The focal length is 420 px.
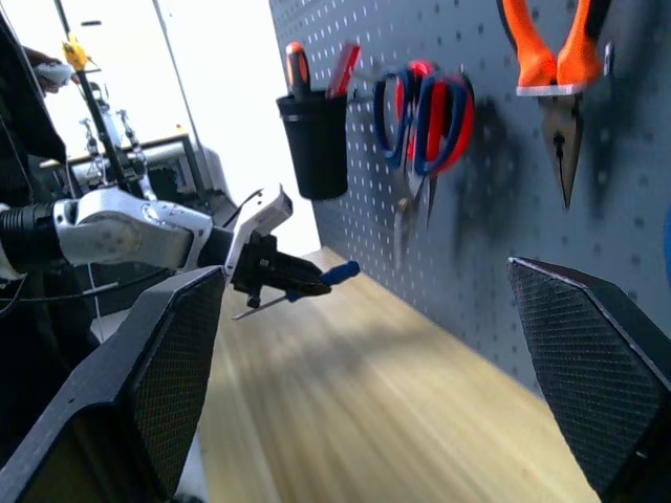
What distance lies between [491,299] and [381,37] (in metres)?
0.273

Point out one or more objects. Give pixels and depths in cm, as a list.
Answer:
- screwdriver (332,275): 48.1 cm

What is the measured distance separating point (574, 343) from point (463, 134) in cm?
27.4

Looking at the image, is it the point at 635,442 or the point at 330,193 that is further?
the point at 330,193

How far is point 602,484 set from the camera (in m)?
0.070

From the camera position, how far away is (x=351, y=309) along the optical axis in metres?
0.582

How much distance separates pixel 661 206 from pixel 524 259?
0.583ft

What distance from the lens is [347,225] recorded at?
0.665 metres

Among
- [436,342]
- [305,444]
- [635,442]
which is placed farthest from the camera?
[436,342]

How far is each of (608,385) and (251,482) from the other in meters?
0.362

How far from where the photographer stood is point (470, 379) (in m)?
0.407

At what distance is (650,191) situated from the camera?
220 millimetres

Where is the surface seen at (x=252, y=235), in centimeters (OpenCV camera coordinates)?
(-7.7, -1.6, 41.1)

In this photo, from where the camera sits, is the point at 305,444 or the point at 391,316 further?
the point at 391,316

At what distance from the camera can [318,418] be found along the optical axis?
1.344 feet

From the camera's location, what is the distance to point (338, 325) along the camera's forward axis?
21.72 inches

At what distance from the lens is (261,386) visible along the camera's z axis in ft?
1.562

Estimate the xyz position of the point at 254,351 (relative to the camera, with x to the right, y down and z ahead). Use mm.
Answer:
(-99, 132, 544)
